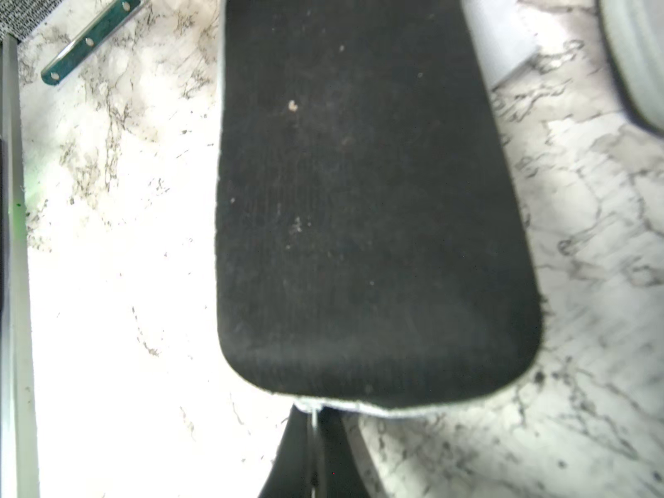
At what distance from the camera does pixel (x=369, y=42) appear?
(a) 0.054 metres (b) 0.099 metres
b
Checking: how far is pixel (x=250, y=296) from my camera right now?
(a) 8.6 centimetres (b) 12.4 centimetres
a
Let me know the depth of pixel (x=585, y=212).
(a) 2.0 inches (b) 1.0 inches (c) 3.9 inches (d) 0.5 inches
c
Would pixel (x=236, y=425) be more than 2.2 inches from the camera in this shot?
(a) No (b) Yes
b
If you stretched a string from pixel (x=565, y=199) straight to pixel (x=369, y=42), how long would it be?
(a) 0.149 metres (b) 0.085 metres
b
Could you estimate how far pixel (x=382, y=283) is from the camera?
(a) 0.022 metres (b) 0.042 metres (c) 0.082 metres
c
